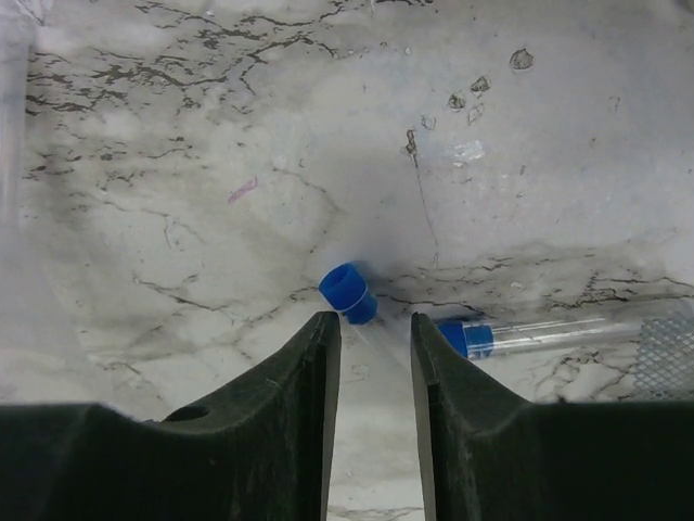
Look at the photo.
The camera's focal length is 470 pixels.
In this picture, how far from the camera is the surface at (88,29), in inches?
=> About 4.8 inches.
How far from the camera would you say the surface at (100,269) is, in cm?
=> About 15.5 centimetres.
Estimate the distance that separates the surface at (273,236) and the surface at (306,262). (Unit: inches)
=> About 0.5 inches.
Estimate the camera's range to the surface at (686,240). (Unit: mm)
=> About 138 millimetres.
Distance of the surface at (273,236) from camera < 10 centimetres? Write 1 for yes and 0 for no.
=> 0
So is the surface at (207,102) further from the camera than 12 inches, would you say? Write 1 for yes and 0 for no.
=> 0
